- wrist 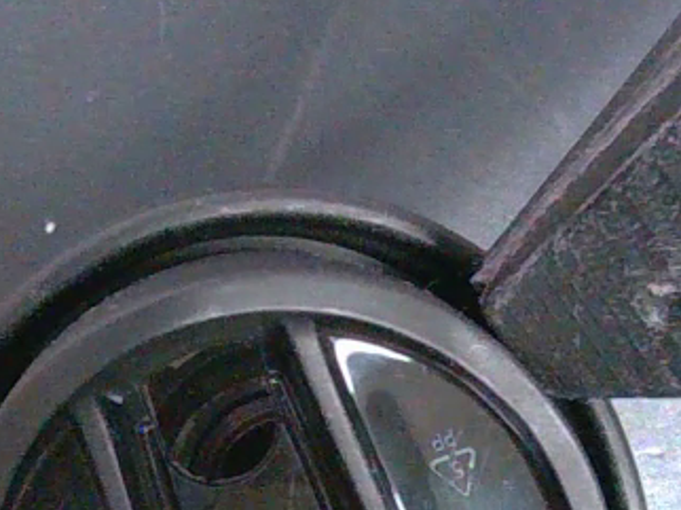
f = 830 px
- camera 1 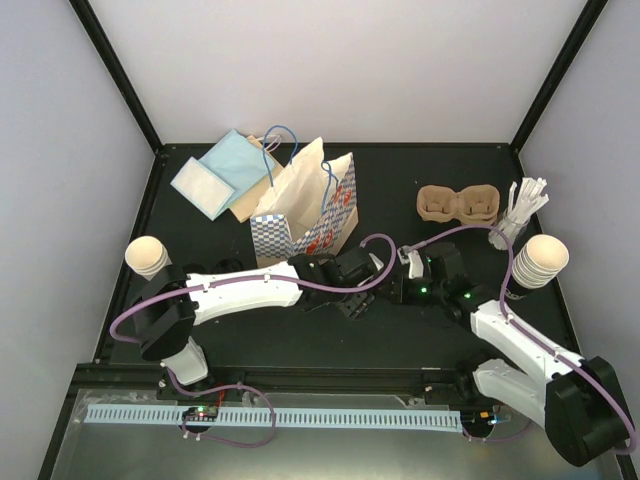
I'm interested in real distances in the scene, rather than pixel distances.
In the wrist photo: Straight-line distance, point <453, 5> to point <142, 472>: 15.5 cm.
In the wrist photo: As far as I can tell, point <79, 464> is 8.0 cm from the camera.
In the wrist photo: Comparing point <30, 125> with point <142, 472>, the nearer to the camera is point <142, 472>.
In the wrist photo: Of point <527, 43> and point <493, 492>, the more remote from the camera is point <527, 43>.
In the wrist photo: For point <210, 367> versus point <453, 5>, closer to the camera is point <210, 367>.
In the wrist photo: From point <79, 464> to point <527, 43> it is 16.0 cm.
